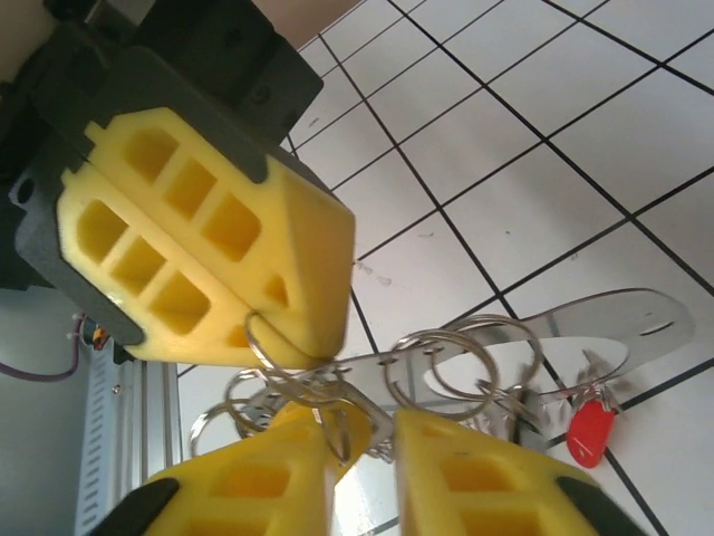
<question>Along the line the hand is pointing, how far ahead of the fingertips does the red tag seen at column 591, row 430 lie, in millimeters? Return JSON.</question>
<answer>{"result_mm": 110}</answer>
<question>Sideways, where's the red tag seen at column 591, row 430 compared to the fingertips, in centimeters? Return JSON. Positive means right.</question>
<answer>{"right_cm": 12.8}</answer>
